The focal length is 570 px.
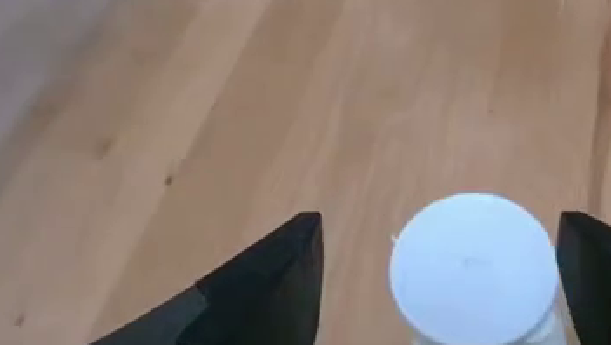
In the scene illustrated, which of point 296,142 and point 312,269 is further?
point 296,142

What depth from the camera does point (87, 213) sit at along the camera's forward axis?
0.287 m

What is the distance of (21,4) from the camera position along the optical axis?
41.2cm

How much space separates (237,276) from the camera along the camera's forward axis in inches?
3.18

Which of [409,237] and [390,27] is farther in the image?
[390,27]

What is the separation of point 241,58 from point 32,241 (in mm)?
135

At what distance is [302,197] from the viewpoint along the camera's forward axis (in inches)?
9.93

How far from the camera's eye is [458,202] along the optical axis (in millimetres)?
136

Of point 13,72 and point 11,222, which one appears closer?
point 11,222

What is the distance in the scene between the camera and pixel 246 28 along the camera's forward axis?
1.070 ft

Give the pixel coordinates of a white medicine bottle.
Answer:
(477,321)

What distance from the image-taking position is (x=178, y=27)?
34.5cm

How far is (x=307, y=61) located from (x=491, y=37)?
0.314ft

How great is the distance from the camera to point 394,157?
247 mm

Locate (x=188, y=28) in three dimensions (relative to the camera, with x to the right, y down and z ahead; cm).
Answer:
(-6.8, -8.5, 34.1)

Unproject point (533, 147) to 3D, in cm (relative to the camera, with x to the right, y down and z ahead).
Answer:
(9.7, -1.1, 22.8)

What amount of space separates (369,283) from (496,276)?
10.3cm

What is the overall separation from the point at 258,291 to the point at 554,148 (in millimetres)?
187
